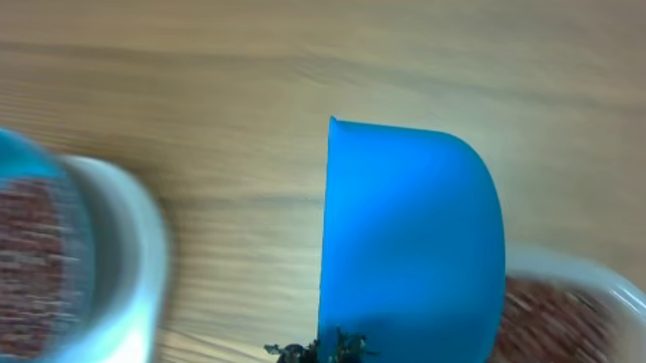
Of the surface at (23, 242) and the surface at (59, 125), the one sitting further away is the surface at (59, 125).
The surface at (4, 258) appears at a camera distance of 311 mm.
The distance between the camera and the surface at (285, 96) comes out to 344 mm.
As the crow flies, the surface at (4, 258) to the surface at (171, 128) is 144 mm.
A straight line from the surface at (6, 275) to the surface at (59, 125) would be 132 mm long.
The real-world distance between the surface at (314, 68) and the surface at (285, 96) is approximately 30 mm.
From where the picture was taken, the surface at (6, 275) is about 309 mm away.
